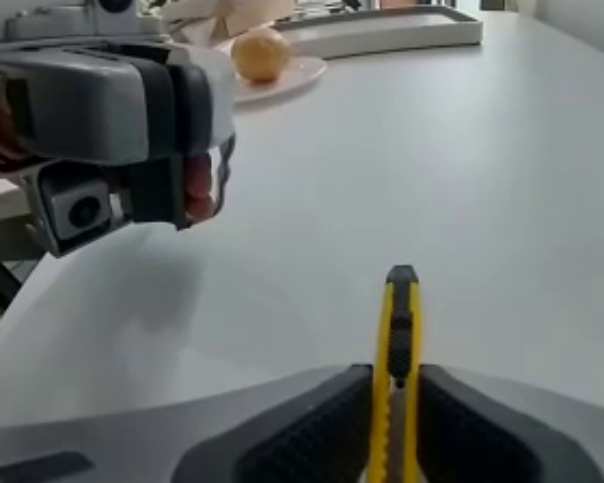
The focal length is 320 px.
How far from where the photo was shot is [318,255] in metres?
0.18

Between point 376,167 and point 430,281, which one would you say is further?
point 376,167

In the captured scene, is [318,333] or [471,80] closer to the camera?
[318,333]

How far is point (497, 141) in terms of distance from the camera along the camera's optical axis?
0.675ft

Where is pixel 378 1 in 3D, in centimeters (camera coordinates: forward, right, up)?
(285.4, 68.6, 257.7)

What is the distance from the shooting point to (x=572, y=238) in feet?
0.43

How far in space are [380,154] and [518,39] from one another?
432 millimetres

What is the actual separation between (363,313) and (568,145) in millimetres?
203

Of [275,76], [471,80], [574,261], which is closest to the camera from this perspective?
[574,261]

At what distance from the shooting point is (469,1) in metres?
1.71

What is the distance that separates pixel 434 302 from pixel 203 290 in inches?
4.74

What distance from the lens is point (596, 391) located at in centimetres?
8.5

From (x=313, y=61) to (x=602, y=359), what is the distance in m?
0.45

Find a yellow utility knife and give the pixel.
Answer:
[391,443]

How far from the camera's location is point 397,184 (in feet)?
0.66

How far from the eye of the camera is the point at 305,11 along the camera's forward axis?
3.23m

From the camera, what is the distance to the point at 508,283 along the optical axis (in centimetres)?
12.9

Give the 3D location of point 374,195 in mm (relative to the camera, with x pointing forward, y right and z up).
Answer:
(198, 45, 29)
